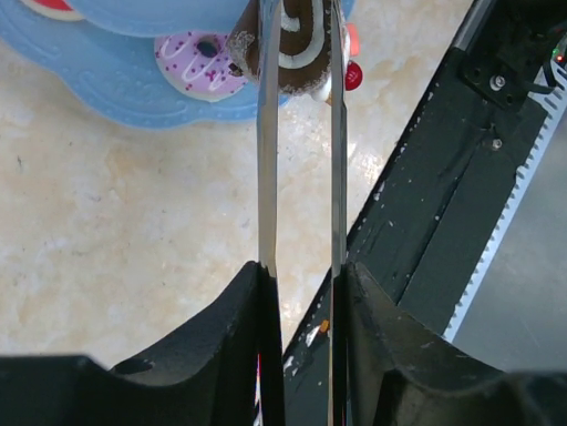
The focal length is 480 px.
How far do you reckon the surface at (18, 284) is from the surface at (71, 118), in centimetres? 11.7 cm
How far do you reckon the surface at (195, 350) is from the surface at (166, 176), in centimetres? 28.0 cm
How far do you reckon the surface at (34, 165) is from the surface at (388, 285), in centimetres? 27.9 cm
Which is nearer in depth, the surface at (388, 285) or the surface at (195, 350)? The surface at (195, 350)
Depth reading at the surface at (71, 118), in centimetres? 33.1 cm
